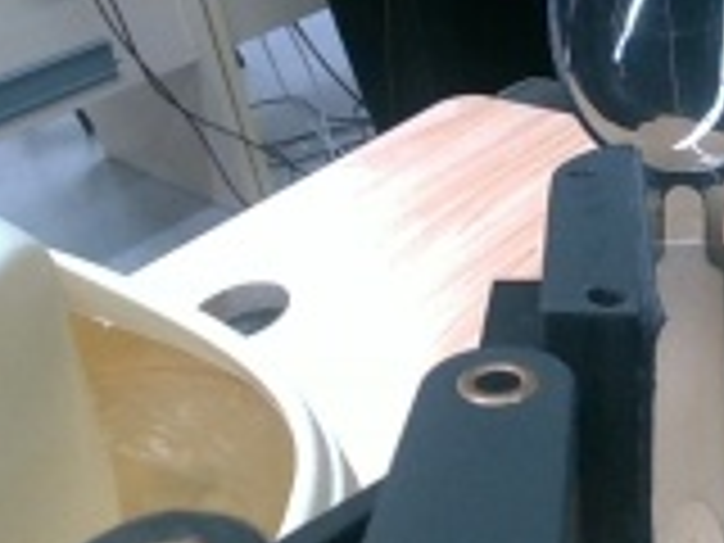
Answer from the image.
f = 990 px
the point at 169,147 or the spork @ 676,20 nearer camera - the spork @ 676,20
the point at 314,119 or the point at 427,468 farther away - the point at 314,119
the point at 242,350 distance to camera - 219 mm
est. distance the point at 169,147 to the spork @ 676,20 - 1896 mm
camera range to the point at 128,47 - 1617 mm
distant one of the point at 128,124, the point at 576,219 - the point at 128,124
